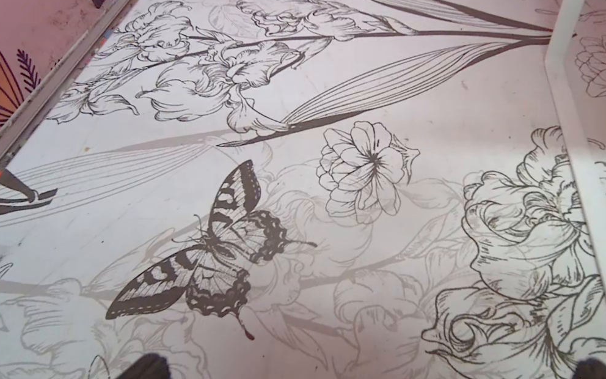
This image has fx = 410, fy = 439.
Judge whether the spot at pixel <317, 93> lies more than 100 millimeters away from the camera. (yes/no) Yes
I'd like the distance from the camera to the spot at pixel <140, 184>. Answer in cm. 24 centimeters or so.
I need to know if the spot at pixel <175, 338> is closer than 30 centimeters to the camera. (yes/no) Yes
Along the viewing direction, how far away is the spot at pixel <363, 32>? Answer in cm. Depth: 29 centimeters.
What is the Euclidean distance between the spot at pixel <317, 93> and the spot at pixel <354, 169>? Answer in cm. Estimated: 6 centimeters.
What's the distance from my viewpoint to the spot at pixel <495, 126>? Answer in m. Looks like 0.22 meters.
